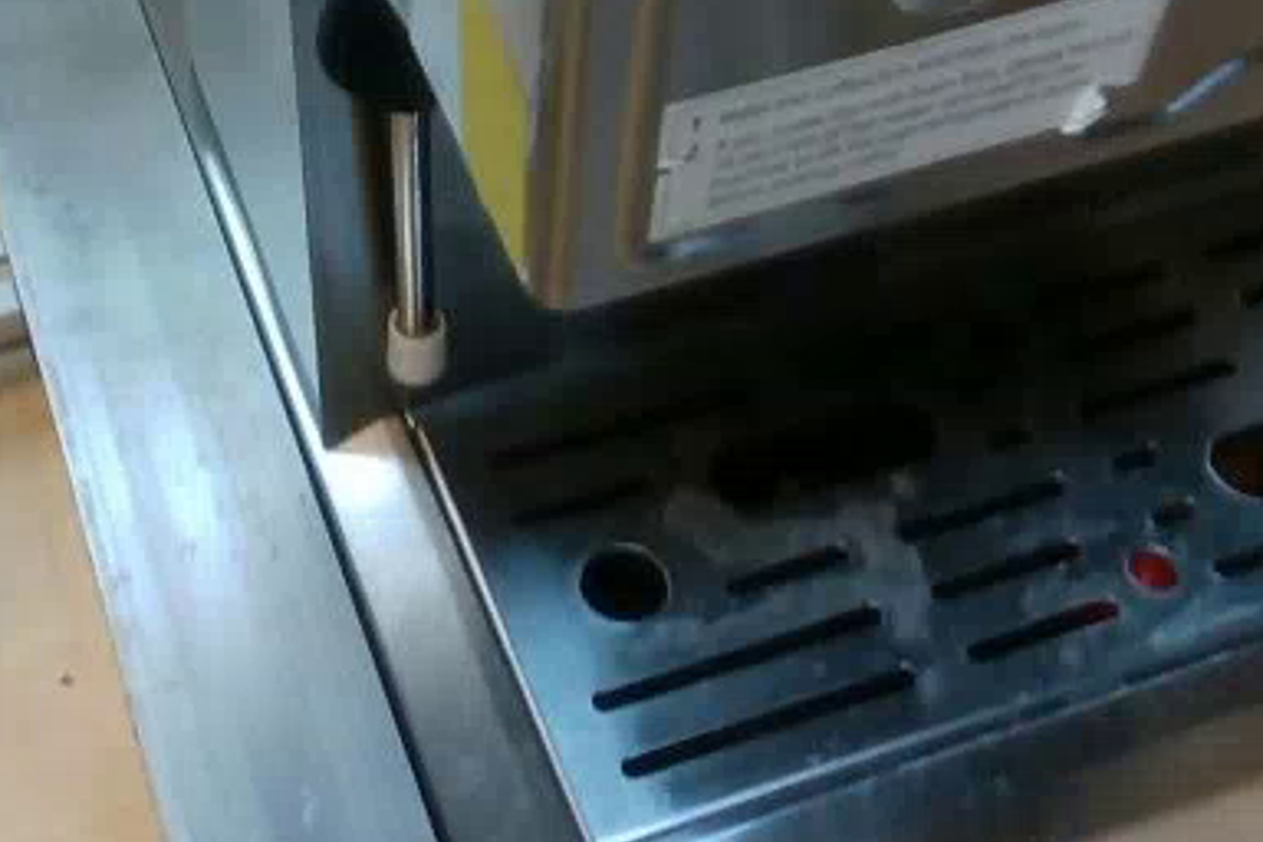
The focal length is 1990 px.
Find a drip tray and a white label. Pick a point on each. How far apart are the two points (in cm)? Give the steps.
Drip tray: at (807, 560), depth ≈ 43.2 cm
White label: at (754, 149), depth ≈ 24.7 cm
Offset in the image plane ≈ 8.1 cm
Depth offset = 43.2 - 24.7 = 18.5 cm
Straight-line distance = √(offset in the image plane² + depth offset²) = √(8.1² + 18.5²) = 20.2 cm
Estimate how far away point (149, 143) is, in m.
0.507
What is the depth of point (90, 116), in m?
0.512
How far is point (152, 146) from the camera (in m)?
0.506
